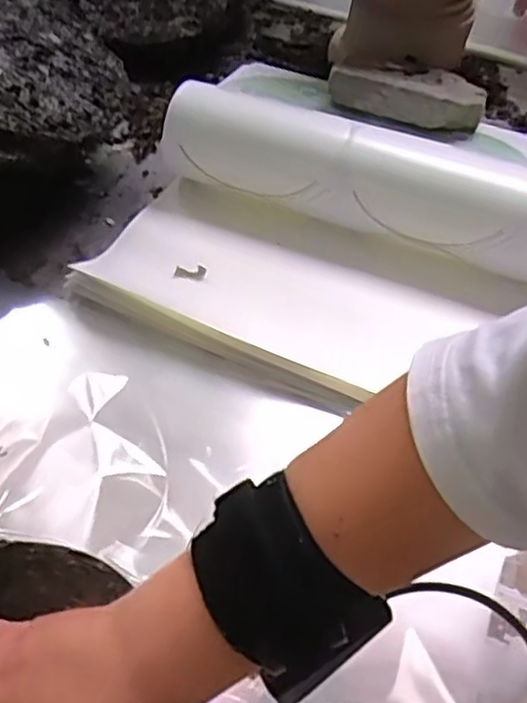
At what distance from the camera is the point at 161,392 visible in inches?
21.91

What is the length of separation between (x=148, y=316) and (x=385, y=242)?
0.221 m

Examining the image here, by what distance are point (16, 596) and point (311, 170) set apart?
1.343 feet

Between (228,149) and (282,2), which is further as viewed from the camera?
(282,2)

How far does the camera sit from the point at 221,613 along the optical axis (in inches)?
11.55

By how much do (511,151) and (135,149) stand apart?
1.230 feet

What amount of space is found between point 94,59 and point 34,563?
491 mm

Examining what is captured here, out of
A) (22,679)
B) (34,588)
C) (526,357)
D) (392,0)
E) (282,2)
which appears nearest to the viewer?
(526,357)

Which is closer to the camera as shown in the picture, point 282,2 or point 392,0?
point 392,0

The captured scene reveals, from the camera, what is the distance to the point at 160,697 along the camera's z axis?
0.982 feet

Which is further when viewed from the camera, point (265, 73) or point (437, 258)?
point (265, 73)

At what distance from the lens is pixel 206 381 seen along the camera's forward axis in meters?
0.552

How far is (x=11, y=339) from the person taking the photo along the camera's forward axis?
0.559 metres

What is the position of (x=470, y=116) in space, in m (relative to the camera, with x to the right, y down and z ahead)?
(0.199, -0.226, 0.674)

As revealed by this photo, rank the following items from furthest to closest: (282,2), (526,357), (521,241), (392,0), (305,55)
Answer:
(282,2) → (305,55) → (392,0) → (521,241) → (526,357)

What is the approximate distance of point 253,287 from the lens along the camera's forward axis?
59.6 cm

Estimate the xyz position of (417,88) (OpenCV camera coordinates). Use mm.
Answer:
(146, -250, 669)

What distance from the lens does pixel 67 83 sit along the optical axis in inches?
24.95

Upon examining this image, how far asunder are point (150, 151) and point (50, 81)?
0.429ft

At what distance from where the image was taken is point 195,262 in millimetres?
605

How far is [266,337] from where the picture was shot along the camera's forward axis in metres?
0.593

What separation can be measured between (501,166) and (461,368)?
0.414m

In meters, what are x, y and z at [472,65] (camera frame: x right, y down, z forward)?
(0.266, -0.364, 0.892)
